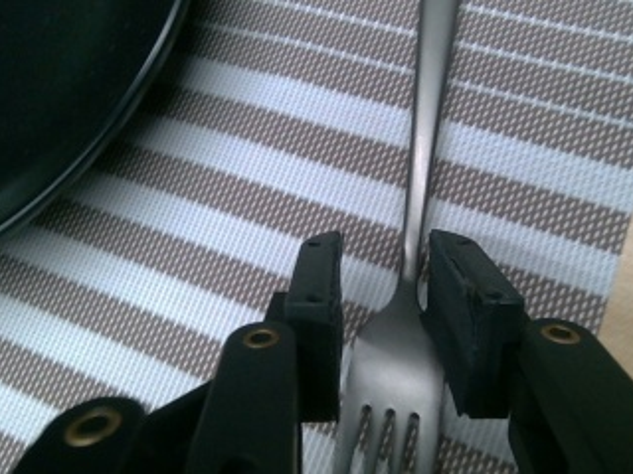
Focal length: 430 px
Q: Which one is farther, camera-wise: the spot at column 313, row 60 or the spot at column 335, row 271?
A: spot at column 313, row 60
Q: distance camera the spot at column 489, row 81
I need it in inches.
A: 4.7
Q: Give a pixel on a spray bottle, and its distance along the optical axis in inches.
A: Spray bottle not visible
Q: Check whether the camera can see a fork. Return a boolean.
A: True
